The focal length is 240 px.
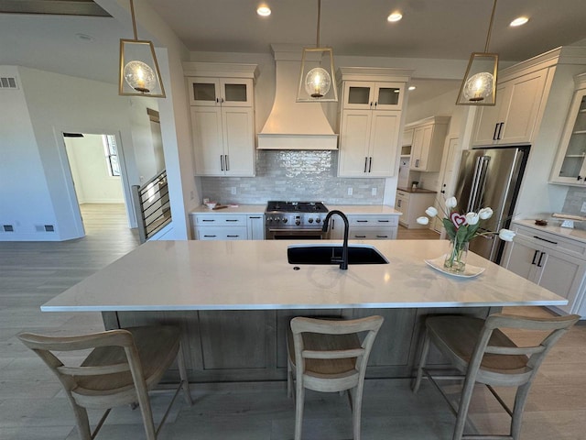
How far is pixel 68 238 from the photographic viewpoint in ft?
15.0

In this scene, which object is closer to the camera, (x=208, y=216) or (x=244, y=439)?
(x=244, y=439)

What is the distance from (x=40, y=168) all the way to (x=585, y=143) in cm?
772

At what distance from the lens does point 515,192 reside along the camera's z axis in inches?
113

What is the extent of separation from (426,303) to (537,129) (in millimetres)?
2873

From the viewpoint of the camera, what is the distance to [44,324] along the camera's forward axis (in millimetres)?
2301

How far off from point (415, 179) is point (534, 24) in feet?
13.6

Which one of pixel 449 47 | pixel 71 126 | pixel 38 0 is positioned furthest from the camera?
pixel 71 126

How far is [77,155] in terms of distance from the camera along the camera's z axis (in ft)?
24.3

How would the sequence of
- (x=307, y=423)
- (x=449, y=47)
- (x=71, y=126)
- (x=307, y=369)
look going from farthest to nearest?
(x=71, y=126) > (x=449, y=47) > (x=307, y=423) > (x=307, y=369)

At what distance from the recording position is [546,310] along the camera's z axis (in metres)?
2.63

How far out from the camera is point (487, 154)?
124 inches

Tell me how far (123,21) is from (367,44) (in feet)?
8.55

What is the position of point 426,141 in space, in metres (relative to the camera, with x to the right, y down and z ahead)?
(3.02, -1.77, 5.42)

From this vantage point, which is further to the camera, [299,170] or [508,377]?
[299,170]

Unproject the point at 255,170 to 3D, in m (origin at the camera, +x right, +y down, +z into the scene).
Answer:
(-0.56, -0.73, 3.51)

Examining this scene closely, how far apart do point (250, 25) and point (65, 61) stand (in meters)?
3.15

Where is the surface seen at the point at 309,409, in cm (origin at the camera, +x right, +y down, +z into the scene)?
(10, 123, 156)

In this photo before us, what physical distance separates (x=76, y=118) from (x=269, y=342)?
5565mm

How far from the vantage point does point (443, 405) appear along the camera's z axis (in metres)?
1.60

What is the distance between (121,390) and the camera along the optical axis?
3.58ft

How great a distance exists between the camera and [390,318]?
5.29 feet

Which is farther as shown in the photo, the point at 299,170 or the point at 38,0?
the point at 299,170
